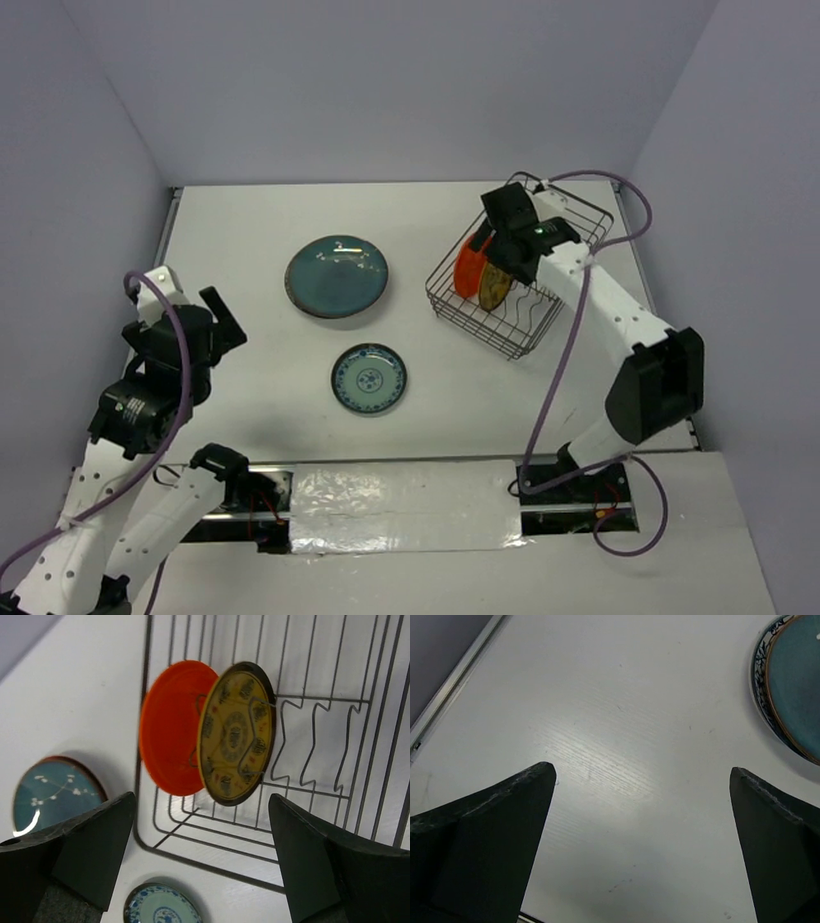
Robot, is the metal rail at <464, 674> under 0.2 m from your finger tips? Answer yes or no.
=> No
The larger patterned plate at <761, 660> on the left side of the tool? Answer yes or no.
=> No
